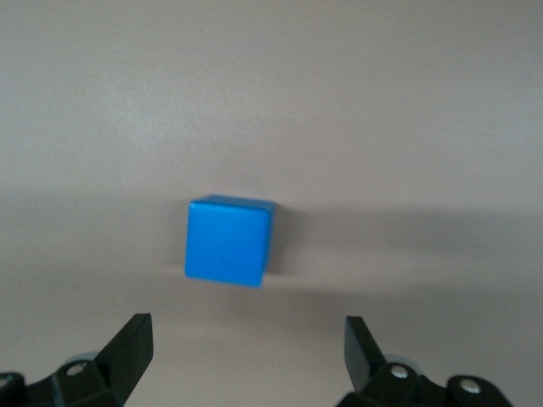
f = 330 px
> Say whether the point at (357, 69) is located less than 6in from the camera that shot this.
no
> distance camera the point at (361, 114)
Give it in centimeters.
Somewhere near 23.8cm.
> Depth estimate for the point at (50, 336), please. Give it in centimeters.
That's 27.9cm.
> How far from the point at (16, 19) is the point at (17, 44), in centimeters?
1.8cm
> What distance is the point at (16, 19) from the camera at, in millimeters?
The point at (16, 19) sits about 249mm away.
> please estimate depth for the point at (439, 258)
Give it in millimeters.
Depth: 246mm.
